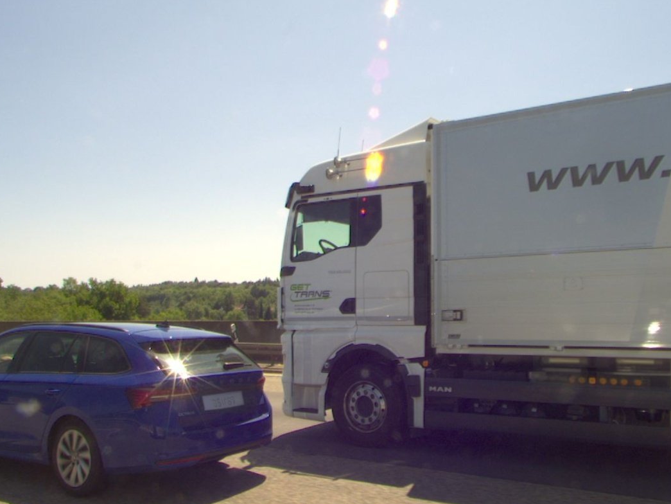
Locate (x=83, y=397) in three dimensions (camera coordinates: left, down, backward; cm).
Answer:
(213, 119, -527)

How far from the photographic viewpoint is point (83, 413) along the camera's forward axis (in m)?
5.25

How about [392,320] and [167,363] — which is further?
[392,320]

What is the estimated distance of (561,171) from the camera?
647 cm

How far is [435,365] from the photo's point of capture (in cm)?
707

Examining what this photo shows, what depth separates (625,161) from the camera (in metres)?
6.08

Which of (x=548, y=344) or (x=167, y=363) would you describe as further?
(x=548, y=344)

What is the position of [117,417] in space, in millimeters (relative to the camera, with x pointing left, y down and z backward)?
(1769, 1290, -5023)

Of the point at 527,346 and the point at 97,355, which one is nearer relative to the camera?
the point at 97,355

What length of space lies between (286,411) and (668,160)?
423 cm

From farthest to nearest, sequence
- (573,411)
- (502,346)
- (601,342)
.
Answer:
(573,411) > (502,346) > (601,342)

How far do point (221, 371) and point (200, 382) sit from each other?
11.8 inches

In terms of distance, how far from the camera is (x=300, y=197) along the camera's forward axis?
844 centimetres

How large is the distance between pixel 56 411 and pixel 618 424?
565 centimetres

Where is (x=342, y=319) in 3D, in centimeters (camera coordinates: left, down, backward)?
(-8, 80, -771)

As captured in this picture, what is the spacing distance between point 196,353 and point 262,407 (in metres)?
0.78

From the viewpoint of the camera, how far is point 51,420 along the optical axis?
548cm

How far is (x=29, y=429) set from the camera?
18.5 ft

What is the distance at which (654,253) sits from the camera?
610 centimetres

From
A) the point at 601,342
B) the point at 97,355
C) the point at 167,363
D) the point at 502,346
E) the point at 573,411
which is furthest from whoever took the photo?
the point at 573,411

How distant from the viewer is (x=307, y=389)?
8116 mm

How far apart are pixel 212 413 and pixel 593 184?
4.22 metres

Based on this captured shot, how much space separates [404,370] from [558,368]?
1.95 meters
